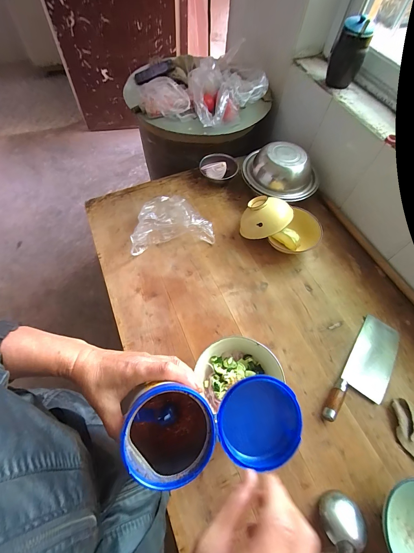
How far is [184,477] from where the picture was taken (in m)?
0.281

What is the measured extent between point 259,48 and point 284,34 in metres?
0.101

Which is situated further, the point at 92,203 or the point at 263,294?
the point at 92,203

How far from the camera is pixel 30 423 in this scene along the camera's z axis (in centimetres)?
22.3

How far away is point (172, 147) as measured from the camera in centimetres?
109.5

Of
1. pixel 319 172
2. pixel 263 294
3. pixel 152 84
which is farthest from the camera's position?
pixel 319 172

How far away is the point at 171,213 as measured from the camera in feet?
2.956

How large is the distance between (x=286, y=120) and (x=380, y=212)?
0.496 metres

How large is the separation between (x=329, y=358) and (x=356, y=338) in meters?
0.107

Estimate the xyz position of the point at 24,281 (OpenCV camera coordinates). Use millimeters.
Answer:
(-1083, 29, 1542)

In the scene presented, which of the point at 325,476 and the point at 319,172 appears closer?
the point at 325,476

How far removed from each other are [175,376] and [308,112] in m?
1.046

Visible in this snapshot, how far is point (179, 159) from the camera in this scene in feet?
3.757

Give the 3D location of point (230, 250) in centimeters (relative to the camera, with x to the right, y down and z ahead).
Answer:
(7.9, -8.7, 88.0)

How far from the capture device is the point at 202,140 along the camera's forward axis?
1.012m

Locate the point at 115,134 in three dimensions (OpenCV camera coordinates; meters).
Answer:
(-0.865, -1.336, 2.446)

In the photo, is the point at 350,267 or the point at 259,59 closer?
the point at 350,267

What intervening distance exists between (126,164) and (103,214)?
4.793ft

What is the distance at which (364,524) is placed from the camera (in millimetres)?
522

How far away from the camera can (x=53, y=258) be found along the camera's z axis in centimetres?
176.2

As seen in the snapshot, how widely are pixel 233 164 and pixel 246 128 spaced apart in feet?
0.526

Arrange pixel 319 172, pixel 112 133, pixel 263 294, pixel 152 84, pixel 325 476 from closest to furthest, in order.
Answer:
pixel 325 476
pixel 263 294
pixel 152 84
pixel 319 172
pixel 112 133

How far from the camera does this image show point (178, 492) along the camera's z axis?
1.771 ft
